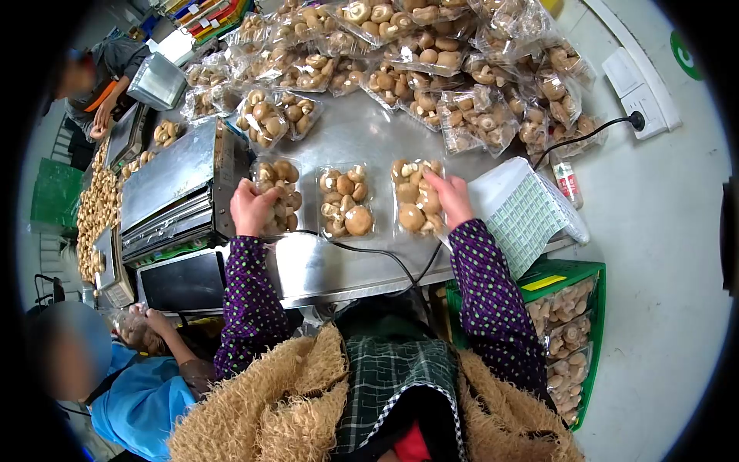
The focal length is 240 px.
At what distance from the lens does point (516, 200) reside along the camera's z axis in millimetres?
460

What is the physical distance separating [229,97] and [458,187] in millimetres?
716

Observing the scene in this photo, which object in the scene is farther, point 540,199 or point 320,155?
point 320,155

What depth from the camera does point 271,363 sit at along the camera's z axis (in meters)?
0.200

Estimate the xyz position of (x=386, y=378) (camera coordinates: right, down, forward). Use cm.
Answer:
(0.9, 15.2, 22.2)

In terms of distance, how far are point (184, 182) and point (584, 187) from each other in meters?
0.997

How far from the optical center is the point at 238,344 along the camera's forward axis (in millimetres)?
279

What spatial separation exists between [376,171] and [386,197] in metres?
0.071

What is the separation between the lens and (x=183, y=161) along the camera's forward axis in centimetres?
39.4

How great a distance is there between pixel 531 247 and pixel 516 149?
0.267 meters

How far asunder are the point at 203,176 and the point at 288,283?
37.7cm

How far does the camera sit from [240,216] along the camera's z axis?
35.2 centimetres

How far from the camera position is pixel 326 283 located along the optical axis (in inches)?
21.20

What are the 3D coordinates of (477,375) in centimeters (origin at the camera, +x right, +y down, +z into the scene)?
(11.6, 16.0, 22.2)

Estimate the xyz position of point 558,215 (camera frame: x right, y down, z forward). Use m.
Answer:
(0.442, -0.053, 0.454)

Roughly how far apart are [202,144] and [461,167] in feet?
2.070

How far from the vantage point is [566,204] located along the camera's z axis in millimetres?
440

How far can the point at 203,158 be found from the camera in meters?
0.389

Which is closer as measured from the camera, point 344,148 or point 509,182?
point 509,182

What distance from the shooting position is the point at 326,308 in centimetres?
128.0
